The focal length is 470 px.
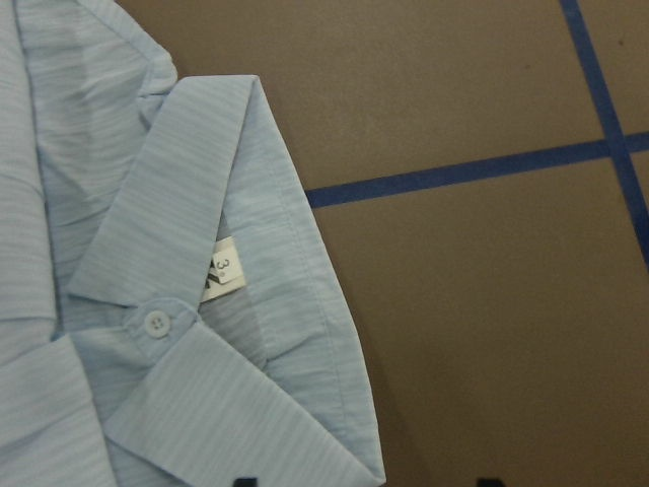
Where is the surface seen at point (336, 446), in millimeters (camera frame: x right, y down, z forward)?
(4, 87, 199)

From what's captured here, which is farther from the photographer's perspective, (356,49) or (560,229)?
(356,49)

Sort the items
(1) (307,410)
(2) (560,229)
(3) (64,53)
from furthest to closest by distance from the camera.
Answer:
1. (3) (64,53)
2. (2) (560,229)
3. (1) (307,410)

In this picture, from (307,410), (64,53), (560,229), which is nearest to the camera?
(307,410)

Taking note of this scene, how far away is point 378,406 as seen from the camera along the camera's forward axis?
211 mm

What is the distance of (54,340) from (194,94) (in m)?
0.133

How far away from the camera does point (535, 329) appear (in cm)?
21.9

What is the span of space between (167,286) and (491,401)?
15.6 centimetres

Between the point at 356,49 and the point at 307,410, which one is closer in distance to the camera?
the point at 307,410

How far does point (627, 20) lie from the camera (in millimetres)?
256

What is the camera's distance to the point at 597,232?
0.229m

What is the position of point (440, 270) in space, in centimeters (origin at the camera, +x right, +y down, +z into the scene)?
(5.5, 1.4, 22.4)

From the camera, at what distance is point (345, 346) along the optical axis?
0.212 metres

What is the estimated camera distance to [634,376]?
214 mm

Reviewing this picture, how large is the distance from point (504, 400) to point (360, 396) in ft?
0.216

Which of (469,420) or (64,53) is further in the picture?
(64,53)

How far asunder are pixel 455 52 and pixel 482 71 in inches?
0.69

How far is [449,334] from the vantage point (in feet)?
0.714

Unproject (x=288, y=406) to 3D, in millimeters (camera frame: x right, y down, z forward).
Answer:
(-16, 71, 204)

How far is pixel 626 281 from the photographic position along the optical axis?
0.224 metres

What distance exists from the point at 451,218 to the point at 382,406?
95 millimetres

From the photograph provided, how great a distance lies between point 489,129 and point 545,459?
15.8 centimetres

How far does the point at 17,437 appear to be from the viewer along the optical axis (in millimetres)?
195
